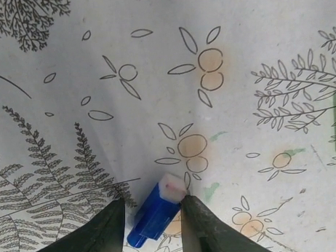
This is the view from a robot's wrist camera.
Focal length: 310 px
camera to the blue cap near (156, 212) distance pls Roughly 145 mm.
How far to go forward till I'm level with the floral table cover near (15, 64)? Roughly 19 mm.
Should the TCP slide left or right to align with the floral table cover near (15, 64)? Left.
